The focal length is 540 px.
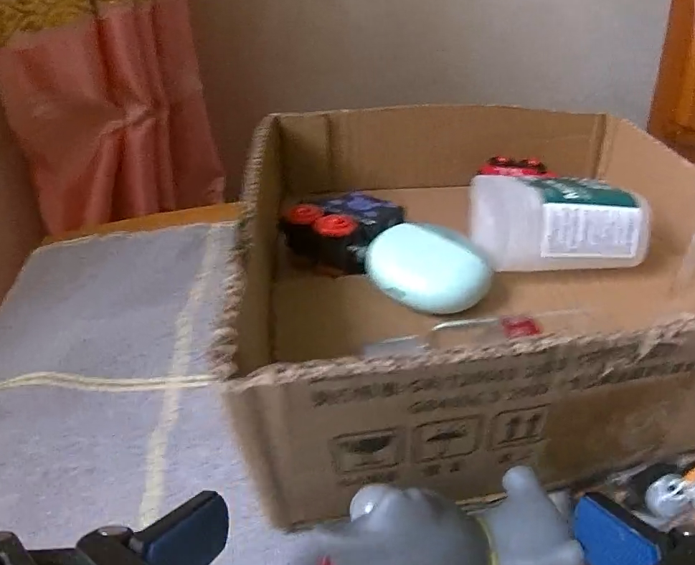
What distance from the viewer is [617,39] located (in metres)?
0.758

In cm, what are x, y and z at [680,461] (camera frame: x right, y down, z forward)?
(13.4, 6.8, 17.6)

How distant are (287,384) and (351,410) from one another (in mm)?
20

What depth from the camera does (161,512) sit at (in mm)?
182

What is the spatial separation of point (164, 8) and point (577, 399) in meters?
0.627

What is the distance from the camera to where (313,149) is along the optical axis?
348 millimetres

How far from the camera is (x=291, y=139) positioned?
343 mm

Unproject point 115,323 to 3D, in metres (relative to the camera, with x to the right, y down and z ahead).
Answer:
(-0.127, 0.018, 0.273)

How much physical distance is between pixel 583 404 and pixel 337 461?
3.09 inches

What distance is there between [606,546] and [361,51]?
2.687 ft

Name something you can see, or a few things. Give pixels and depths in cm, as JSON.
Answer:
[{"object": "mint case", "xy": [428, 268], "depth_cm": 23.8}, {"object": "cardboard box", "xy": [551, 398], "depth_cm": 14.8}, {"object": "pink curtain", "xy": [98, 60], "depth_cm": 49.0}, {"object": "grey hippo figurine", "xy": [428, 563], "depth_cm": 11.5}, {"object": "white bottle", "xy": [559, 221], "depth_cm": 24.1}]

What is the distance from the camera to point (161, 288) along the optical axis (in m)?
0.298

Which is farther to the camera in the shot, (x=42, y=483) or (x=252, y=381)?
(x=42, y=483)

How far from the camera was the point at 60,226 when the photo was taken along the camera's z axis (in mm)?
596

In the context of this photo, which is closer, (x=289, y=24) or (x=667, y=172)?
(x=667, y=172)

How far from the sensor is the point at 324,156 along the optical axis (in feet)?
1.154

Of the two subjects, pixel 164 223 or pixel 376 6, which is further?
pixel 376 6

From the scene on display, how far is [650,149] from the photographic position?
30.6 cm
